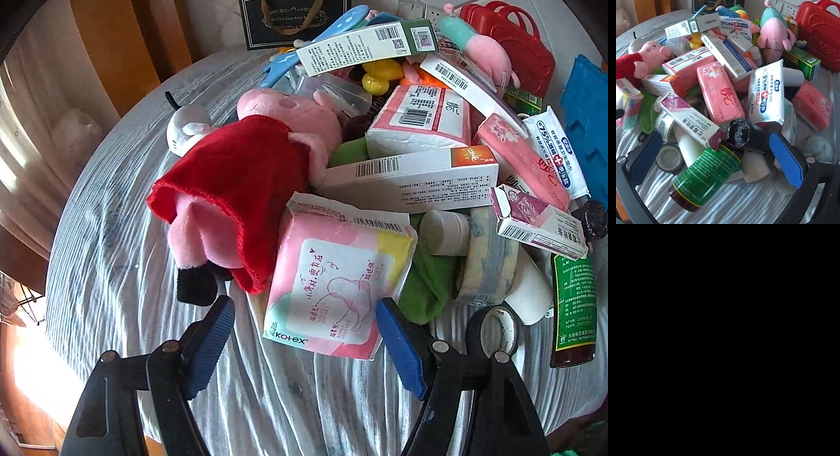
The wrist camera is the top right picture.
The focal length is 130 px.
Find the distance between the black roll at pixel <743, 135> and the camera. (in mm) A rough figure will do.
136

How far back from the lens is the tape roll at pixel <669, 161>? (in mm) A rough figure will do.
207

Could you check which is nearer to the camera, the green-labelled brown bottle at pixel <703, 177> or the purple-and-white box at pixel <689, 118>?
green-labelled brown bottle

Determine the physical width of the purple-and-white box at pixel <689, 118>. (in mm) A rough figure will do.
31

